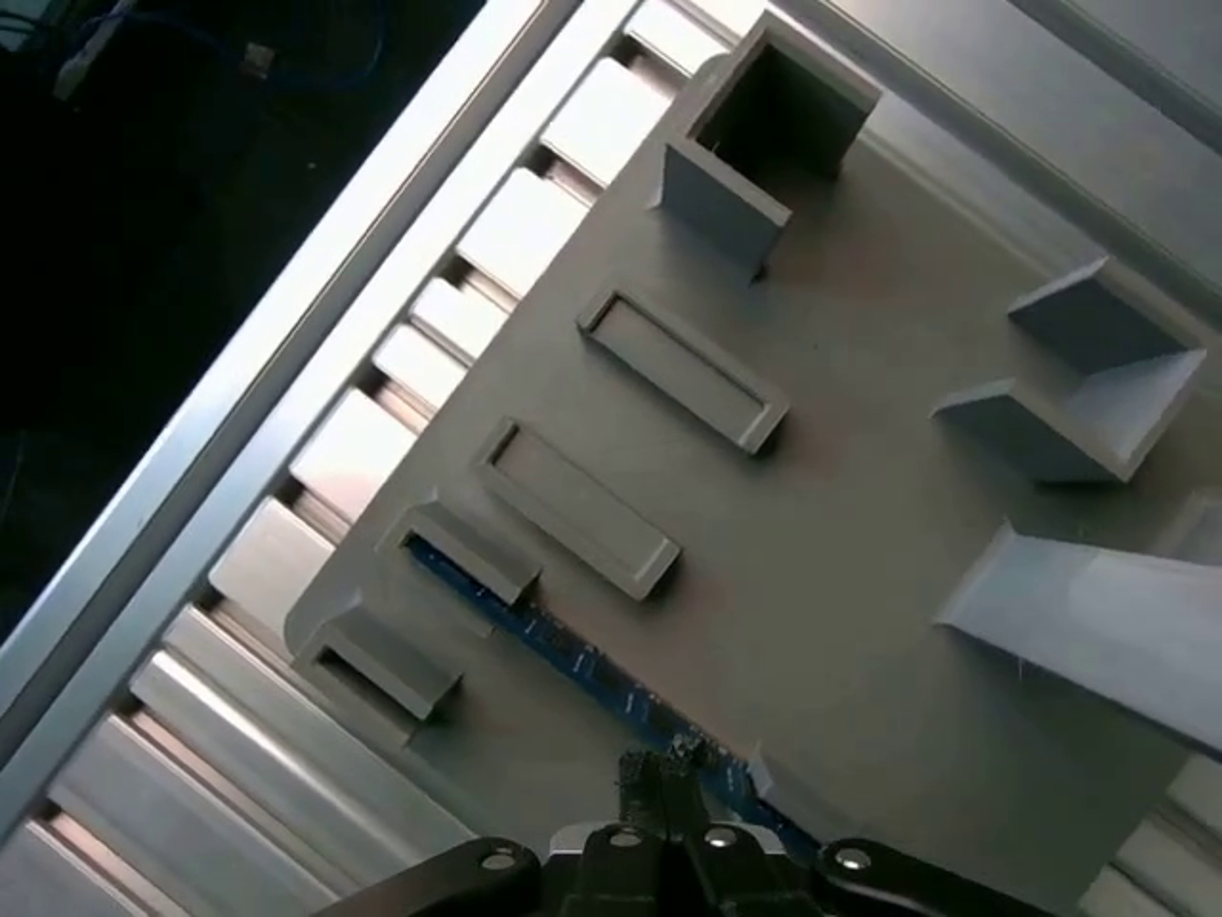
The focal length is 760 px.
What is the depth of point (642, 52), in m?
0.22
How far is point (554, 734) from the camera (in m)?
0.21
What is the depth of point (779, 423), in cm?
20.3
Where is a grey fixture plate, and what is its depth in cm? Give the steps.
Position in the image: (791, 639)
Endpoints: (491, 345), (1134, 825)
Apparent span = sqrt((1134 - 491)^2 + (825 - 345)^2) = 802 px
Actual span: about 21.7 cm
Distance from the camera = focal length * actual span / apparent span = 760 * 21.7 / 802 = 20.6 cm
